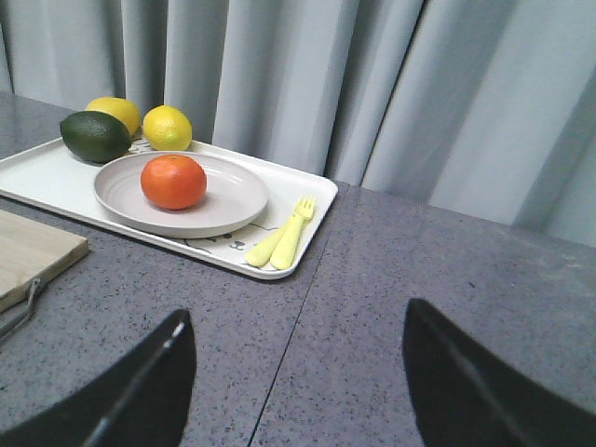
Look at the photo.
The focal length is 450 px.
1. Distance of the surface at x=217, y=331 from the lens, in cm?
37.8
2. Estimate, in the real 3D scene, the distance from the surface at x=275, y=279 to the surface at x=107, y=91. In cm, please.
48.6
3. In the actual world, the surface at x=379, y=15 is how far from the surface at x=148, y=129, in cm?
34.9
4. Which lies at the greater depth: the surface at x=379, y=15 or the surface at x=462, y=385?
surface at x=379, y=15
5. Is the surface at x=275, y=279 farther from the camera than the surface at x=373, y=221, or is it the other way around?
surface at x=373, y=221
6. Based on this photo, what's the distance between the surface at x=373, y=221 and the surface at x=462, y=385, in cm?
52.4
7. How far into the scene is the surface at x=107, y=91, counting from the camera, in cm?
74.3
